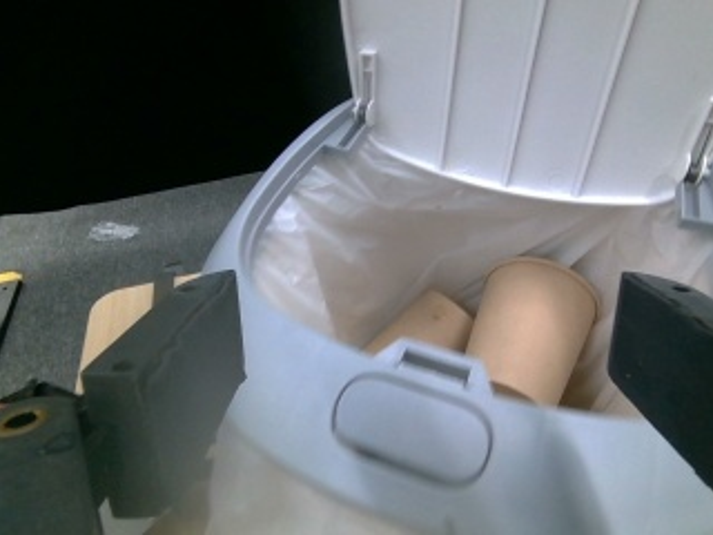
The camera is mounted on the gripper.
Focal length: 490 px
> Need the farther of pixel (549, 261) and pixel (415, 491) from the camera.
pixel (549, 261)
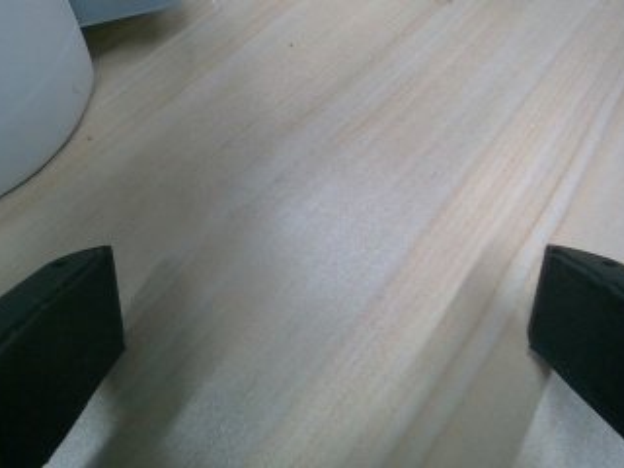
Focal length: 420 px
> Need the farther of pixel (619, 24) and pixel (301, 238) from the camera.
pixel (619, 24)
